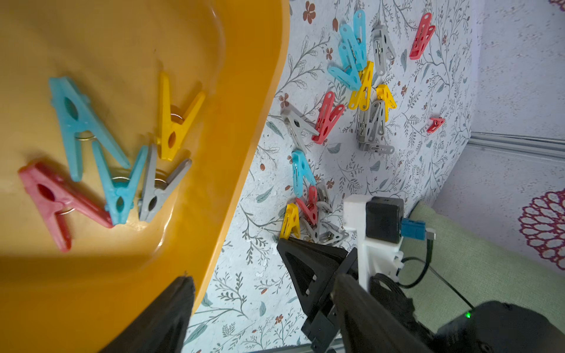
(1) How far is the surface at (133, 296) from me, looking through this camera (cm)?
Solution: 14.8 centimeters
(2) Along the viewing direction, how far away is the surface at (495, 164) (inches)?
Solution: 24.8 inches
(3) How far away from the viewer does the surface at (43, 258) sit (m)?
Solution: 0.129 meters
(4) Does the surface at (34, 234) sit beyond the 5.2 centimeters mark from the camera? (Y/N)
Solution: Y
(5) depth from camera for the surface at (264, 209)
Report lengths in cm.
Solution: 23.7 centimeters
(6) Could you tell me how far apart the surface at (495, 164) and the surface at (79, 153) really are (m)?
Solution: 0.987 meters
